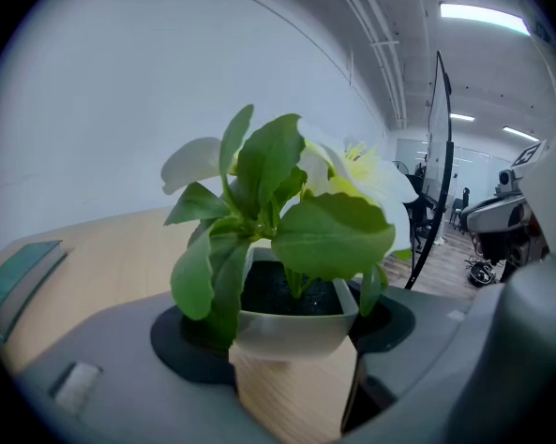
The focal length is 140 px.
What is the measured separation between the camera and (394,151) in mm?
3564

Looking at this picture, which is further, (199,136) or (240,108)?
(240,108)

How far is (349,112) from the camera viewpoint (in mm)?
1290

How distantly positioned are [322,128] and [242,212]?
1.294m

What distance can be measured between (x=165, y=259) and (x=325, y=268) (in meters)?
0.269

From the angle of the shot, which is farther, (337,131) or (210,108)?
(337,131)

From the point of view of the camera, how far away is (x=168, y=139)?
42.3 centimetres

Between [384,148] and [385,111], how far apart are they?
1058 mm

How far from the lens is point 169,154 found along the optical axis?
0.445m

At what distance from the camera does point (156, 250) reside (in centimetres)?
22.8

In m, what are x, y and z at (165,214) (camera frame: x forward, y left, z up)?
(0.414, 0.385, 0.023)

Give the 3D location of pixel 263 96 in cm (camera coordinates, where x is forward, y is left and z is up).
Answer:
(61.5, 8.6, 69.7)

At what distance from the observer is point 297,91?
29.19 inches

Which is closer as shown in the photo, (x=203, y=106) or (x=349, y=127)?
(x=203, y=106)

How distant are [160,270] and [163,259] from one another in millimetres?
32

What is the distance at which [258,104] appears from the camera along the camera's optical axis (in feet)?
2.019

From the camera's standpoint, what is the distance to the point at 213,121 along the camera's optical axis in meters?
0.512
